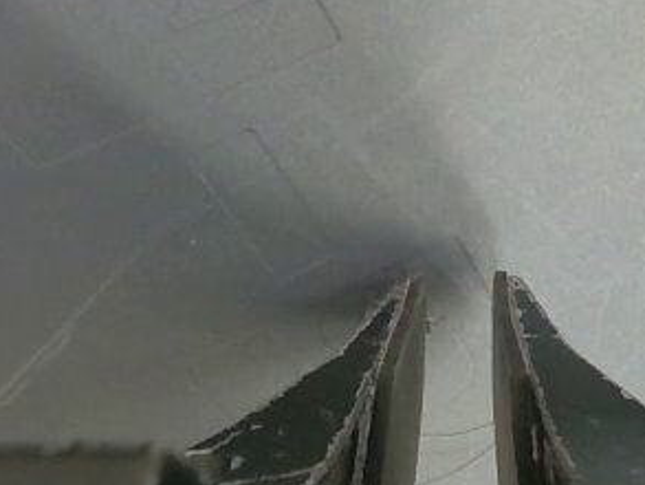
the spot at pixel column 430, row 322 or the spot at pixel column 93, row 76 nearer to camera The spot at pixel column 93, row 76.
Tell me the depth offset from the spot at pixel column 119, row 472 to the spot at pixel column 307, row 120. 4.2 in.
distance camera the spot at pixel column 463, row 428 6.6 in.
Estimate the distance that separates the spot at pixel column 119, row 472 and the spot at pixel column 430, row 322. 4.9 in.
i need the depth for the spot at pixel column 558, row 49 5.6 in.
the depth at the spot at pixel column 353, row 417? 3.5 in.
